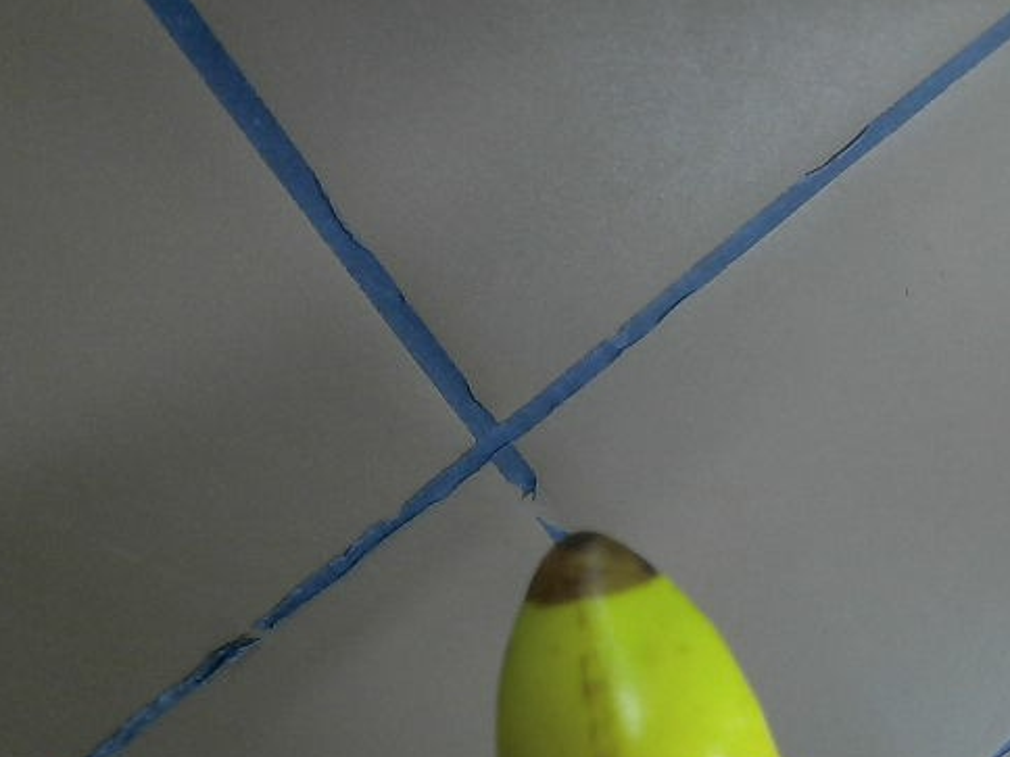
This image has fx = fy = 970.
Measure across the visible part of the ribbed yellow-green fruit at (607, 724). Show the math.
Actual size ≈ 3.9 cm
Edge pixels: (497, 724), (766, 724)
Size in pixels = 766 − 497 = 269 px
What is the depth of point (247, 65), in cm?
27.9
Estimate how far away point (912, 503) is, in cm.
48.0
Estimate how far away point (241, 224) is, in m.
0.29
